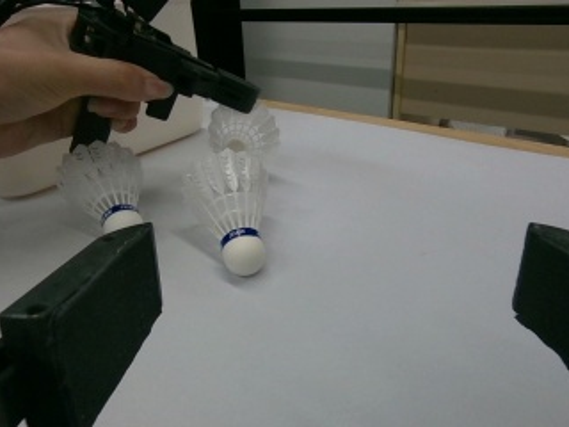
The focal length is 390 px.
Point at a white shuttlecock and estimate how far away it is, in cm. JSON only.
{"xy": [98, 182], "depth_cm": 27.3}
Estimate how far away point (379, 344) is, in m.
0.187
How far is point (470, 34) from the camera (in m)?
1.286
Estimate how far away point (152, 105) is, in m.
0.289
